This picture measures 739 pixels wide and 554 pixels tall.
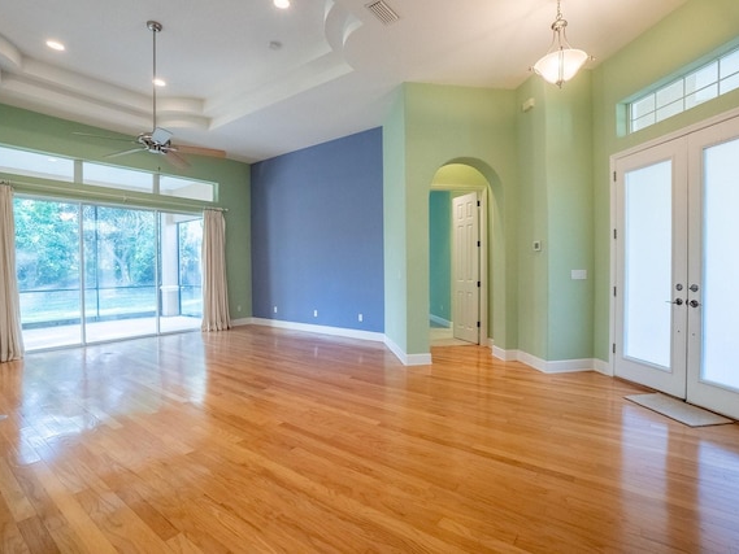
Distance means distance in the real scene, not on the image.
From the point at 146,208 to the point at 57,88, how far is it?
2.11 metres

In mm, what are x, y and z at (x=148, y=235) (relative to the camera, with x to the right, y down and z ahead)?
(-4138, -782, 6834)

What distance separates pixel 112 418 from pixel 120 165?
4968mm

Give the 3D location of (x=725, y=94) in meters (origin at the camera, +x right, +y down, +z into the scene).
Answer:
(2.95, -1.51, 2.85)

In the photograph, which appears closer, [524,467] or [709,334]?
[524,467]

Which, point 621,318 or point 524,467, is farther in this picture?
point 621,318

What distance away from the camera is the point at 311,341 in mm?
6224

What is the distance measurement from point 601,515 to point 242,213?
7963 mm

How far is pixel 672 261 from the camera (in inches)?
130

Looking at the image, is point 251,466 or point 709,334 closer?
point 251,466

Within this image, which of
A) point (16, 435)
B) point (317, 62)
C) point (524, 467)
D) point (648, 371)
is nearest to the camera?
point (524, 467)

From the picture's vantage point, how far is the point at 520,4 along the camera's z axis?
3083mm

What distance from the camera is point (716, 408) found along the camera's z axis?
9.63 feet

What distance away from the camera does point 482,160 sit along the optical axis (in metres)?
4.67

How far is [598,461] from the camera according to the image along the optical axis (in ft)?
7.41

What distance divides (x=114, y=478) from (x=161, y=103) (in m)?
5.68

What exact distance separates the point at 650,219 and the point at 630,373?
164 centimetres

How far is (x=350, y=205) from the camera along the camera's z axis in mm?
6503

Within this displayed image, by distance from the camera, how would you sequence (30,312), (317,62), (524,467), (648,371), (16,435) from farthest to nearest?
(30,312)
(317,62)
(648,371)
(16,435)
(524,467)

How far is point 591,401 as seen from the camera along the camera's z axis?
10.8ft

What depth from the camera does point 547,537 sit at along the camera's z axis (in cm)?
163

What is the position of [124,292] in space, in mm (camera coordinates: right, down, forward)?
(-4655, 296, 6930)

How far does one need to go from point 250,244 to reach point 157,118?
10.0ft
